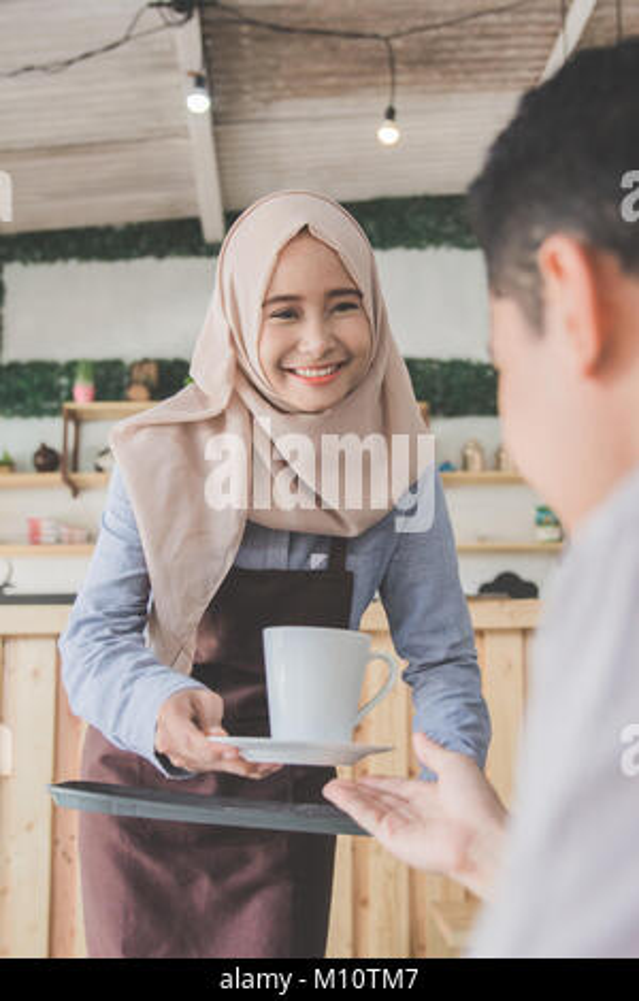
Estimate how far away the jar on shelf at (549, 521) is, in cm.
575.0
